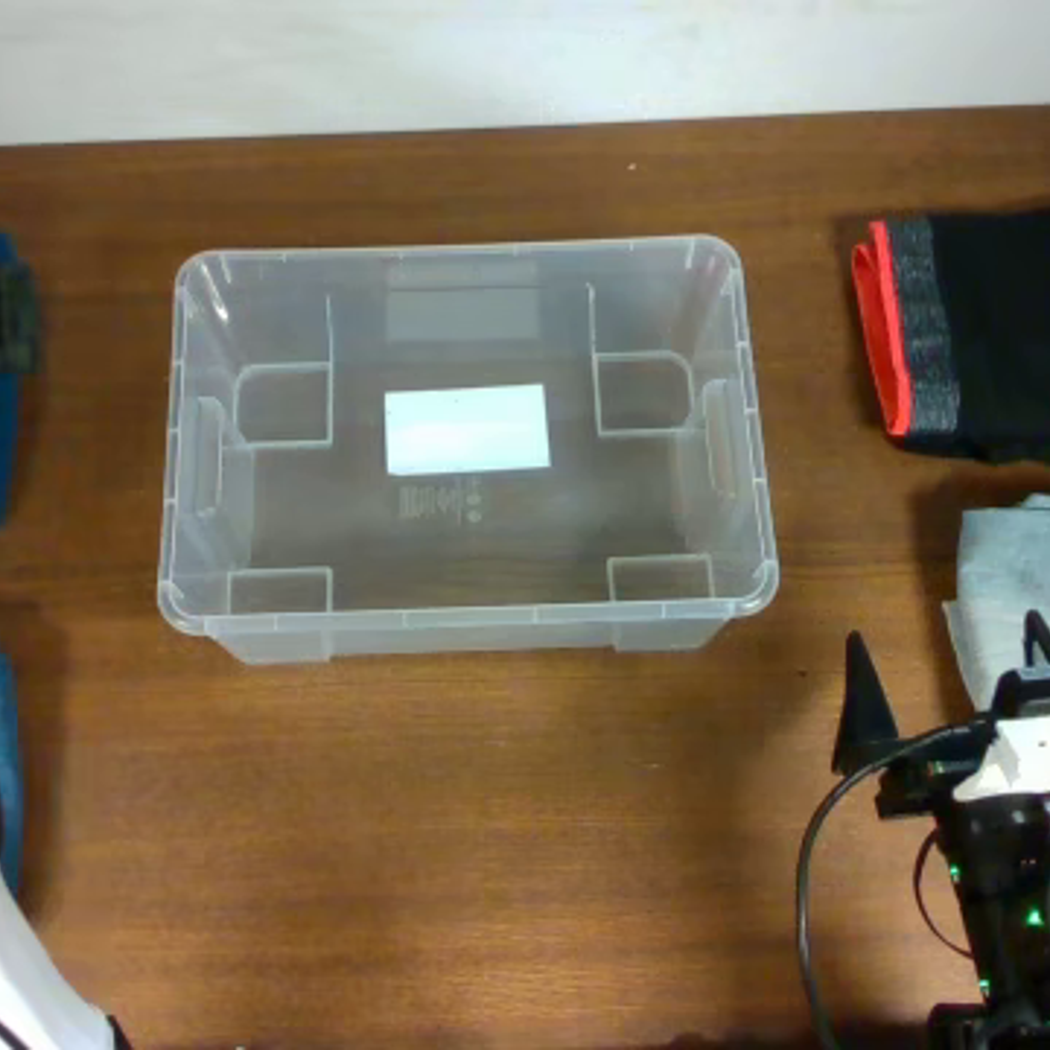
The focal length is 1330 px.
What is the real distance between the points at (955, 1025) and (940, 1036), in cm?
3.4
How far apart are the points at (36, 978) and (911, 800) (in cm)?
45.6
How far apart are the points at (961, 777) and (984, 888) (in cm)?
5.6
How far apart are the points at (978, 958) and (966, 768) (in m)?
0.096
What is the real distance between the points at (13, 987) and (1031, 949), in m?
0.468
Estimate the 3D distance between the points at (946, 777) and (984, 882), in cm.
5.5
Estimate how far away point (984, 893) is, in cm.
69.5
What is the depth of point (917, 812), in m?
0.745
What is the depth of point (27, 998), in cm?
60.7
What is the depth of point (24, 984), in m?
0.607
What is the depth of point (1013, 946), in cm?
64.2
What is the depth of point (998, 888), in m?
0.686
